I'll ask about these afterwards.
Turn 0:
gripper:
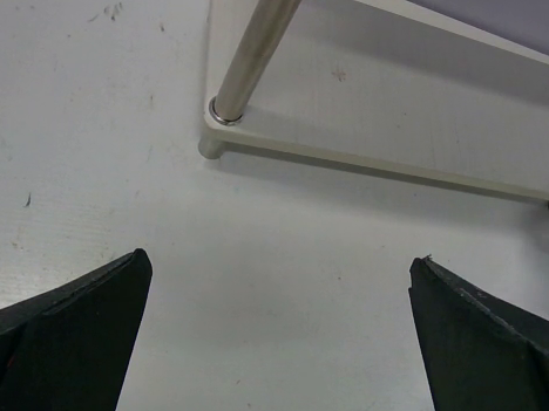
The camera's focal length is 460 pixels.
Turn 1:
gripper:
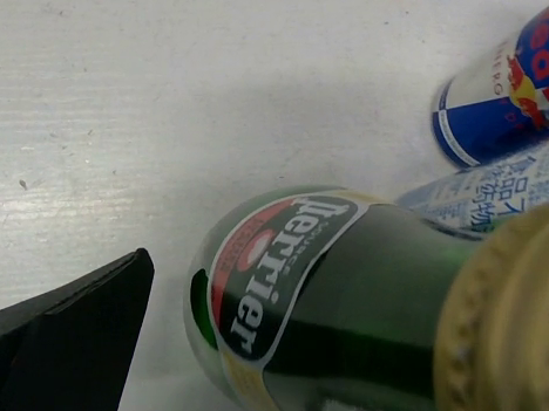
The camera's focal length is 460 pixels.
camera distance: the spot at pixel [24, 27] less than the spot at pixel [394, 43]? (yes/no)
yes
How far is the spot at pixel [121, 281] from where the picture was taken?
The camera is 128 mm from the spot at pixel [121, 281].
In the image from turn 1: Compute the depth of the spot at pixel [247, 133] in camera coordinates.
It's roughly 212 mm from the lens.
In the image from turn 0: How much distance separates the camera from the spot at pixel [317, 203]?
465 mm from the camera.
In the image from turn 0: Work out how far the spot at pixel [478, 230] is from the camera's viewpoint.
About 528 mm from the camera.
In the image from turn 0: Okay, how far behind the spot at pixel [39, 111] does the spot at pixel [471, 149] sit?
The spot at pixel [471, 149] is farther by 74 mm.
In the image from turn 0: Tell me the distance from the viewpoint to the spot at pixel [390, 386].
420 mm, roughly.
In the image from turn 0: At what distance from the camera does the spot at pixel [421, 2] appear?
Depth: 642 mm.
